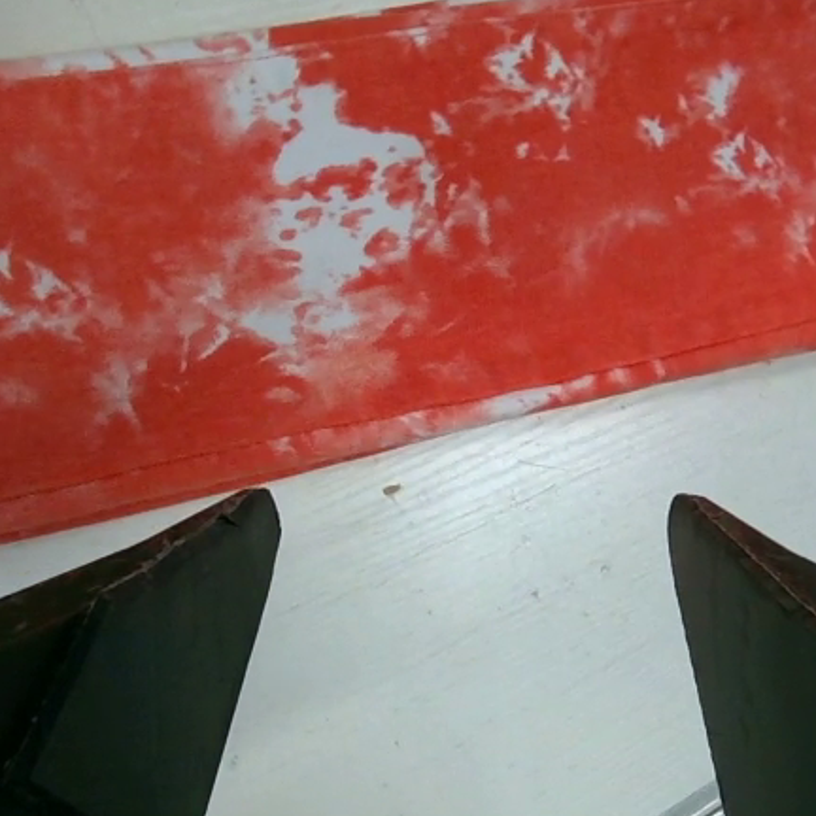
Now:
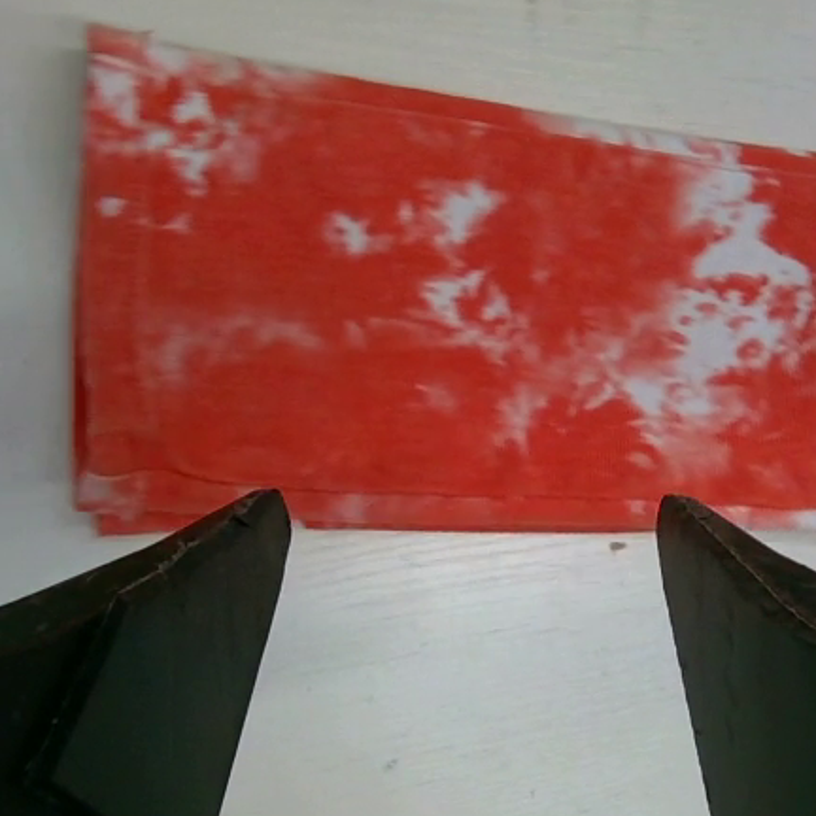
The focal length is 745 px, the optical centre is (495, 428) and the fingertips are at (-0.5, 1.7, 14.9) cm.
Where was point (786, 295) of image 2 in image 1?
[405, 173]
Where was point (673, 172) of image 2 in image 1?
[190, 81]
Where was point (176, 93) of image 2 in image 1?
out of view
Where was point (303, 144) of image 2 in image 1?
out of view
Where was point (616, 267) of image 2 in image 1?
[171, 201]
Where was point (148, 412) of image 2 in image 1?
out of view
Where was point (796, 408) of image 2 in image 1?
[464, 291]
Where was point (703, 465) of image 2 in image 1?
[363, 380]
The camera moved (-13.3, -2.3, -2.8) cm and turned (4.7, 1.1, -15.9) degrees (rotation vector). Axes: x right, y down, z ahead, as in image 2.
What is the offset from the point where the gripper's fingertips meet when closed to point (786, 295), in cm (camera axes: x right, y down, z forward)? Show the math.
Match in image 1: (405, 173)
Lens distortion: small
Corrected for the turn = (405, 173) rotated by (-4.7, -1.1, 15.9) degrees = (456, 222)
Parallax in x = 456 - 786 = -330 px
Pixels from centre = 456 - 495 = -39 px
Depth = (focal length * move right - pixels from centre * move ahead) / parallax = (745 * (-13.3) - (-39) * (-2.8)) / (-330) = (-9908.5 - 109.2) / (-330) = -10017.7 / (-330) = 30.4 cm
Right of the camera = (x - centre x) * depth / focal length = (786 - 495) * 30.4 / 745 = 11.9 cm
Down from the camera = (y - centre y) * depth / focal length = (295 - 428) * 30.4 / 745 = -5.4 cm
Offset = (right, down, depth) - fingertips = (11.9, -5.4, 30.4) - (-0.5, 1.7, 14.9) = (12.4, -7.1, 15.5) cm
Would the fingertips close on that exact spot? no
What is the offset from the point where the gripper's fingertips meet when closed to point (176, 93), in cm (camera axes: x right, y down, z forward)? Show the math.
Match in image 1: out of view, so can't triangulate
Depth ~ 21.9 cm
Right of the camera ~ -9.5 cm
Down from the camera ~ -10.0 cm
Offset = (right, down, depth) - fingertips = (-9.5, -10.0, 21.9) - (-0.5, 1.7, 14.9) = (-9.0, -11.7, 7.0) cm
Would the fingertips close on that exact spot? no
